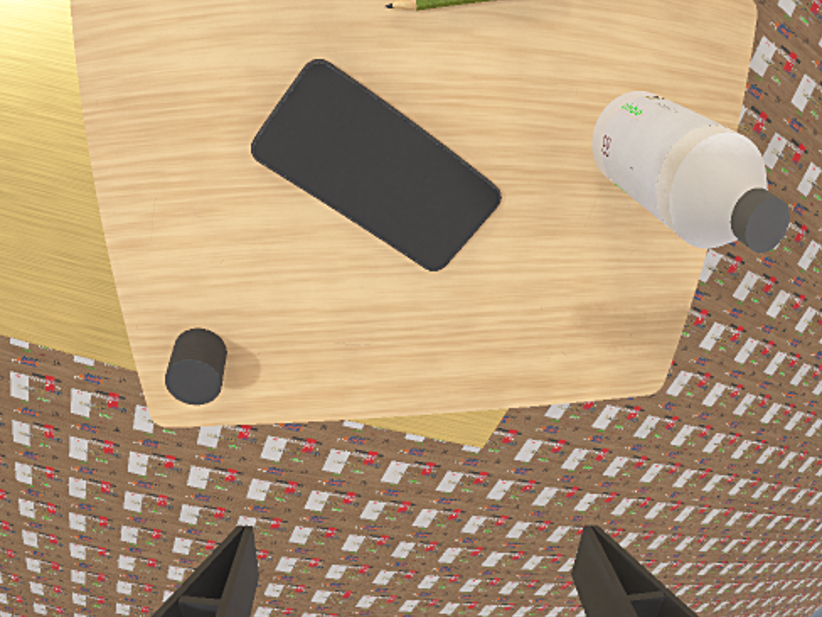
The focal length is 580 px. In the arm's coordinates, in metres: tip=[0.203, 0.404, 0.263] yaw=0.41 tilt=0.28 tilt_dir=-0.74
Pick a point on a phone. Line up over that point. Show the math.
Phone: pixel (374, 166)
Where the gripper would land: (343, 161)
Gap right in the image: about 0.018 m
Gap up in the image: about -0.004 m
Image right, in the arm's axes = (cos(yaw), sin(yaw)) = (cos(0.41), sin(0.41)) = (0.917, 0.399)
Image up, in the arm's axes = (-sin(yaw), cos(yaw)) = (-0.399, 0.917)
Move = gap right * image right + gap up * image up = 0.018 * (0.917, 0.399) + (-0.004) * (-0.399, 0.917) = (0.018, 0.004) m
New position = tip + move = (0.203, 0.404) + (0.018, 0.004) = (0.221, 0.408) m
Distance to move = sqrt(0.018^2 + 0.004^2) = 0.018 m
Lined up before the move (within 0.02 m)? 0.018 < 0.02, so yes
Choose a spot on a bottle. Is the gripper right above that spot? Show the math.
Bottle: pixel (689, 172)
Where the gripper would land: (343, 161)
Gap right in the image: about 0.168 m
Gap up in the image: about 0.028 m
Image right, in the arm's axes = (cos(yaw), sin(yaw)) = (cos(0.41), sin(0.41)) = (0.917, 0.399)
Image up, in the arm's axes = (-sin(yaw), cos(yaw)) = (-0.399, 0.917)
Move = gap right * image right + gap up * image up = 0.168 * (0.917, 0.399) + 0.028 * (-0.399, 0.917) = (0.143, 0.093) m
New position = tip + move = (0.203, 0.404) + (0.143, 0.093) = (0.346, 0.497) m
Distance to move = sqrt(0.143^2 + 0.093^2) = 0.171 m
Lined up (within 0.02 m)? 0.171 >= 0.02, so no
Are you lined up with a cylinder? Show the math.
Cylinder: pixel (196, 366)
Where the gripper would land: (343, 161)
Gap right in the image: about -0.102 m
Gap up in the image: about -0.124 m
Image right, in the arm's axes = (cos(yaw), sin(yaw)) = (cos(0.41), sin(0.41)) = (0.917, 0.399)
Image up, in the arm's axes = (-sin(yaw), cos(yaw)) = (-0.399, 0.917)
Move = gap right * image right + gap up * image up = -0.102 * (0.917, 0.399) + (-0.124) * (-0.399, 0.917) = (-0.044, -0.154) m
New position = tip + move = (0.203, 0.404) + (-0.044, -0.154) = (0.159, 0.250) m
Distance to move = sqrt((-0.044)^2 + (-0.154)^2) = 0.160 m
Lined up (within 0.02 m)? 0.160 >= 0.02, so no
